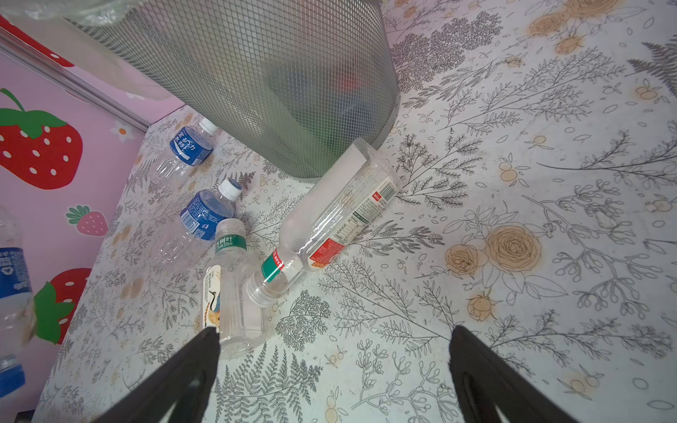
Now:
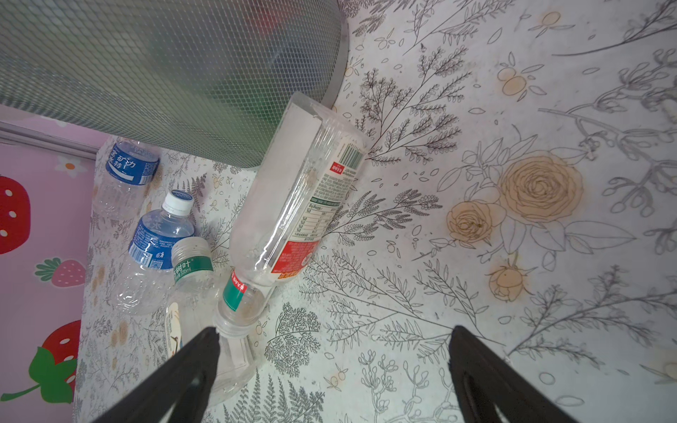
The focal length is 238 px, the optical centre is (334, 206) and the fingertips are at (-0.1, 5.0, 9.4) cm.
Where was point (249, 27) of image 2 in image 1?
[341, 87]
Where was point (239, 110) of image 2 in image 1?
[313, 135]
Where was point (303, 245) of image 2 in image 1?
[336, 245]
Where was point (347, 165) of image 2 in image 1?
[383, 196]
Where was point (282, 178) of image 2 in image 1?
[330, 193]
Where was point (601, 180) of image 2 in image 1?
[553, 252]
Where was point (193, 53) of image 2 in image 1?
[296, 87]
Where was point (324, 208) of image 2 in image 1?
[359, 222]
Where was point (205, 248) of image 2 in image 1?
[243, 230]
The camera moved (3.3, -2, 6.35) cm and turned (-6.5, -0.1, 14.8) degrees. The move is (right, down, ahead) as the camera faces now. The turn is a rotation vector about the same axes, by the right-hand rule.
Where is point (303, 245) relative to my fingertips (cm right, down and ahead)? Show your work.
Match in image 1: (336, 245)
Lens distortion: small
With the camera's turn undone = (336, 245) rotated by (6.5, 0.1, -14.8) degrees = (343, 216)
Parallax in x = 343 - 303 = 40 px
Pixels from centre = 343 - 334 = 9 px
Depth = (focal length * move right - pixels from centre * move ahead) / parallax = (238 * 3.3 - 9 * 6.35) / 40 = (785.4 - 57.15) / 40 = 728.25 / 40 = 18.2 cm
Right of the camera ~ -2.4 cm
Down from the camera ~ 2.8 cm
From the fingertips = (right, down, depth) - fingertips = (-2.4, 2.8, 18.2) - (-0.1, 5.0, 9.4) = (-2.3, -2.2, 8.8) cm
Is that point where the fingertips would close? no
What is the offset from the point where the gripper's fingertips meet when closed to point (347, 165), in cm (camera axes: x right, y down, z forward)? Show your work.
Match in image 1: (383, 196)
Lens distortion: small
With the camera's turn undone = (383, 196) rotated by (6.5, 0.1, -14.8) degrees = (376, 156)
Parallax in x = 376 - 347 = 29 px
Pixels from centre = 376 - 334 = 42 px
Depth = (focal length * move right - pixels from centre * move ahead) / parallax = (238 * 3.3 - 42 * 6.35) / 29 = (785.4 - 266.7) / 29 = 518.7 / 29 = 17.9 cm
Right of the camera ~ 1.0 cm
Down from the camera ~ -2.9 cm
From the fingertips = (right, down, depth) - fingertips = (1.0, -2.9, 17.9) - (-0.1, 5.0, 9.4) = (1.1, -7.9, 8.5) cm
Is that point where the fingertips would close? no
